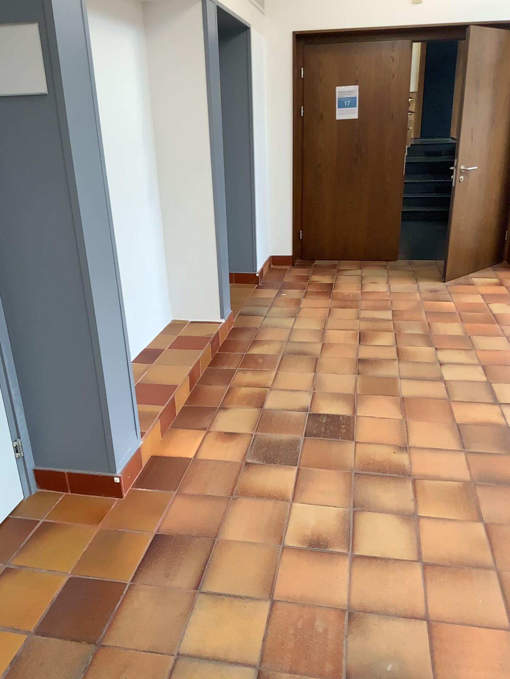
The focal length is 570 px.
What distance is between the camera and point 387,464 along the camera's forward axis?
2.56 metres

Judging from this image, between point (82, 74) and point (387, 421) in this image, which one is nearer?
point (82, 74)

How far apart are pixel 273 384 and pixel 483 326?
1.78 meters

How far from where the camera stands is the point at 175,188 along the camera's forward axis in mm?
3773

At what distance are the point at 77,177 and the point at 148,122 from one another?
177cm

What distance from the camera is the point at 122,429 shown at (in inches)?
95.5

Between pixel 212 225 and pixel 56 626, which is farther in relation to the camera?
pixel 212 225

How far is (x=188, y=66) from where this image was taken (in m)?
3.52

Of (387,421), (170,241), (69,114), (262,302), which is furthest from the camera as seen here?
(262,302)

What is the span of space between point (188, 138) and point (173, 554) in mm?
2625

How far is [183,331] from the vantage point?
3959 millimetres

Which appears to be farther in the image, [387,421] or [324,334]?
[324,334]

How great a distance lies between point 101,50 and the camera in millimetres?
2939

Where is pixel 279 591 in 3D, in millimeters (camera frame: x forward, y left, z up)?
(1896, -84, -871)

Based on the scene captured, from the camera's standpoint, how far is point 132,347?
3.57m

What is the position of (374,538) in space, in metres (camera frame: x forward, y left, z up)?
(2.12, -0.45, -0.77)

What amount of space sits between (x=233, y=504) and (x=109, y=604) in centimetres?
64

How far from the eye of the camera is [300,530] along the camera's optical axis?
2.17 m

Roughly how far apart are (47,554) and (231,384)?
152cm

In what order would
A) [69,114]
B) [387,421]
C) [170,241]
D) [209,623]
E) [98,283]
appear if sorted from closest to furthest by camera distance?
1. [209,623]
2. [69,114]
3. [98,283]
4. [387,421]
5. [170,241]

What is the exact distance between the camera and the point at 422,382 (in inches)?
131

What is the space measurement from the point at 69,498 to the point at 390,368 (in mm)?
2035

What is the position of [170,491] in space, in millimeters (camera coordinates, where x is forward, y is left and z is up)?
(2420, 359, -680)
